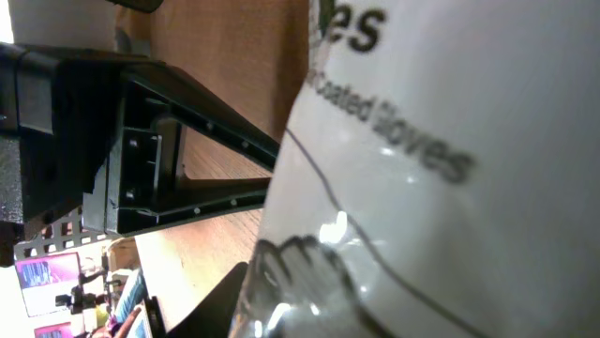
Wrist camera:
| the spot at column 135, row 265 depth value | 2063 millimeters. |
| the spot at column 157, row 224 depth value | 126 millimeters. |
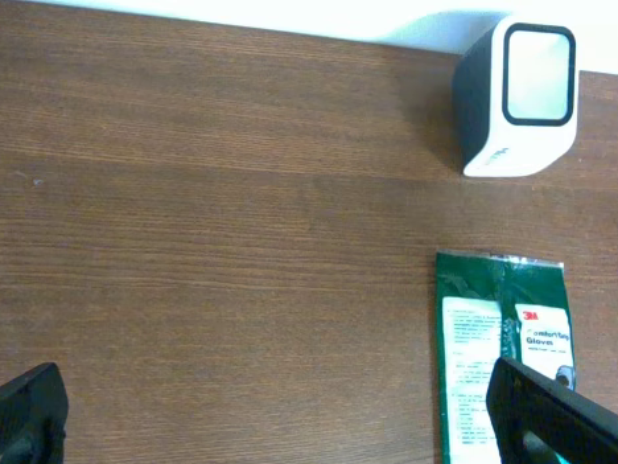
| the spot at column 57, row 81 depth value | 350 millimeters. |
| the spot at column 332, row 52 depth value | 430 millimeters. |
